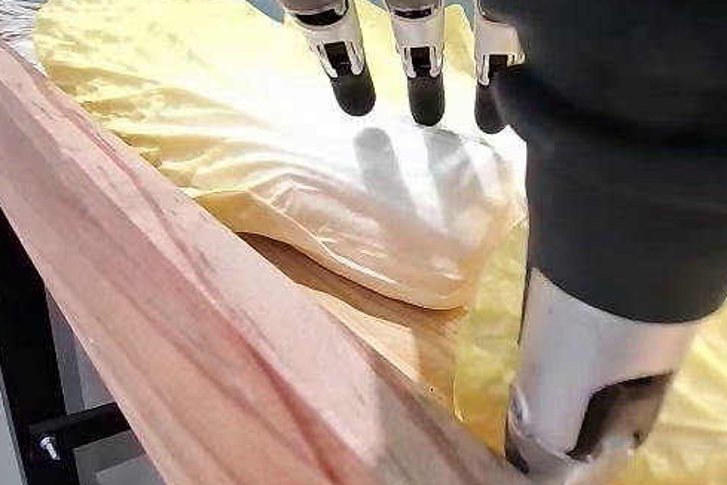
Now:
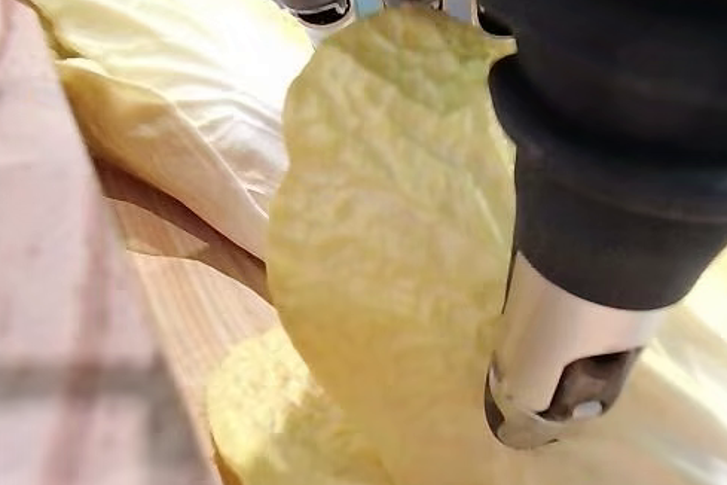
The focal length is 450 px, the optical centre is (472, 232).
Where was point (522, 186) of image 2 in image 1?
on the gripper
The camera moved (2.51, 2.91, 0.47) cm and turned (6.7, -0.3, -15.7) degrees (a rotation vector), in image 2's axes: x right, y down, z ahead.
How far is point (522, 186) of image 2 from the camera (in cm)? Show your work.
In image 1: it moves with the camera, so can't triangulate
Depth: about 7.0 cm
